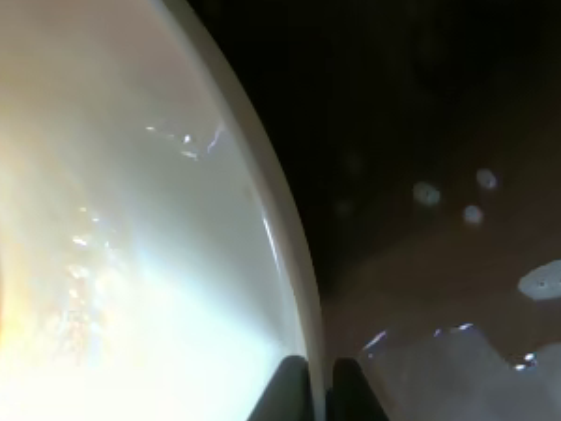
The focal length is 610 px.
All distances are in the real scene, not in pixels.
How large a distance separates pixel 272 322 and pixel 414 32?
57 mm

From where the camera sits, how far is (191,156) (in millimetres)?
104

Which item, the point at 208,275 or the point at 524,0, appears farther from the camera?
the point at 208,275

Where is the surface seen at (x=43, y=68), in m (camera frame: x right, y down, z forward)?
(-0.042, -0.025, 0.108)

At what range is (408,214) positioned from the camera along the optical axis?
0.10 meters

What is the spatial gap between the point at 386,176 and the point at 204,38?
0.04 metres

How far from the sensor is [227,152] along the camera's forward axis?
101mm

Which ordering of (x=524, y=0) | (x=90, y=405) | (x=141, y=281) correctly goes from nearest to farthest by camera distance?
1. (x=524, y=0)
2. (x=141, y=281)
3. (x=90, y=405)

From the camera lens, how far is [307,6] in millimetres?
86

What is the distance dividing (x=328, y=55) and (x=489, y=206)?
33 mm

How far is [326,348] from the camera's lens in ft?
0.39

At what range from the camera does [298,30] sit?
89mm

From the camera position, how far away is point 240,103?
9.8 cm

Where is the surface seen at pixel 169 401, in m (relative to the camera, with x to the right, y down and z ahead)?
(-0.023, 0.039, 0.130)

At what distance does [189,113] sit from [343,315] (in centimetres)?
4.5

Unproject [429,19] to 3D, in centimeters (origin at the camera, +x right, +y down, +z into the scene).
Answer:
(2.0, -2.6, 8.0)

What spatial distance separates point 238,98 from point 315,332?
0.04 meters

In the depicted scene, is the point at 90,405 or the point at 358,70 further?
the point at 90,405

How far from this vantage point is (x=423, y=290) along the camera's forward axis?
0.10 m

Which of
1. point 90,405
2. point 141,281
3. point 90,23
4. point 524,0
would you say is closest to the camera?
point 524,0

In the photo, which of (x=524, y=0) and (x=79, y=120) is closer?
(x=524, y=0)

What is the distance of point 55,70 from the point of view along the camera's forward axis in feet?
0.35
